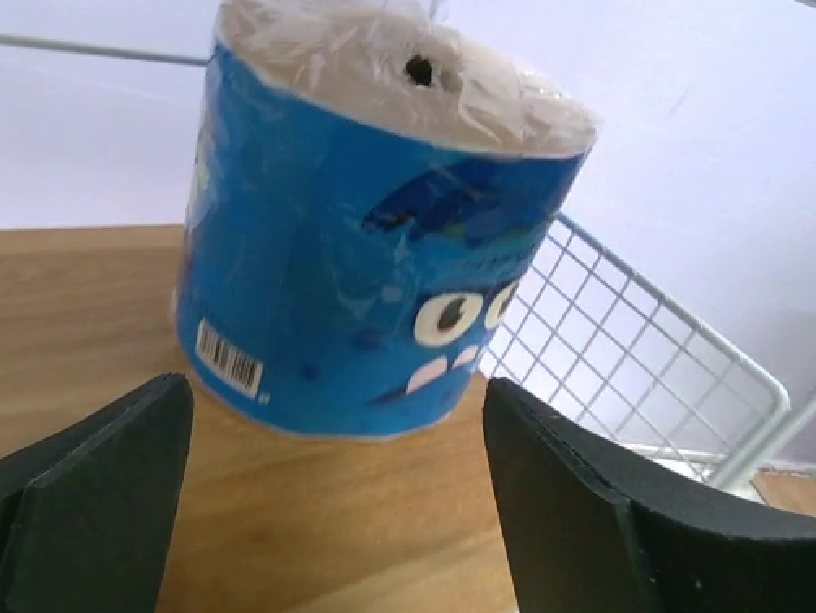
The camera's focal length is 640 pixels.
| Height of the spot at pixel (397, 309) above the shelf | 5.4 centimetres. |
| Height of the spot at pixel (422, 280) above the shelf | 6.4 centimetres. |
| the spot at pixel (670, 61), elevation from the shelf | 9.4 centimetres. |
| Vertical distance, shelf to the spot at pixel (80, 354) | 0.0 centimetres. |
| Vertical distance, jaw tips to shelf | 4.2 centimetres. |
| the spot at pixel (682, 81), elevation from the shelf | 8.5 centimetres. |
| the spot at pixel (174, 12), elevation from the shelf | 4.1 centimetres. |
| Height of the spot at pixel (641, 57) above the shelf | 9.2 centimetres. |
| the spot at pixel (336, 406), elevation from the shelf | 1.6 centimetres. |
